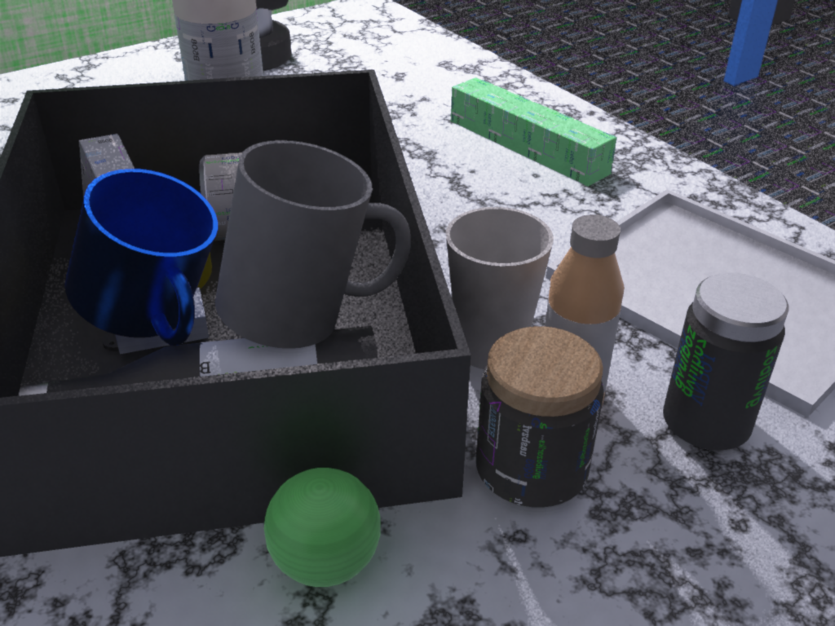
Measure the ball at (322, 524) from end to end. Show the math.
True span ~ 6.4 cm
Edges: (322, 468), (322, 586)
Span in the image = 586 - 468 = 118 px
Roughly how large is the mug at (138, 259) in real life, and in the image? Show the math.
True span ~ 11.7 cm
Edges: (120, 335), (160, 173)
Span in the image = sqrt((160 - 120)**2 + (335 - 173)**2) = 167 px
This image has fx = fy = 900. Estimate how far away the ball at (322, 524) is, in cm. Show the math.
Distance from the camera = focal length * true span / span in the image = 900 * 6.4 / 118 = 48.8 cm
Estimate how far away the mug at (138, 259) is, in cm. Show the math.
Distance from the camera = focal length * true span / span in the image = 900 * 11.7 / 167 = 63.1 cm
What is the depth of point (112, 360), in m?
0.674
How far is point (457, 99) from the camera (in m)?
0.974
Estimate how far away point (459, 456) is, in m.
0.553
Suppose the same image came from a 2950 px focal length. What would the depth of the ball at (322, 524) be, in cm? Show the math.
Distance from the camera = focal length * true span / span in the image = 2950 * 6.4 / 118 = 160.0 cm
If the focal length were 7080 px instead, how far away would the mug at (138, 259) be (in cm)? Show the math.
Distance from the camera = focal length * true span / span in the image = 7080 * 11.7 / 167 = 496.0 cm
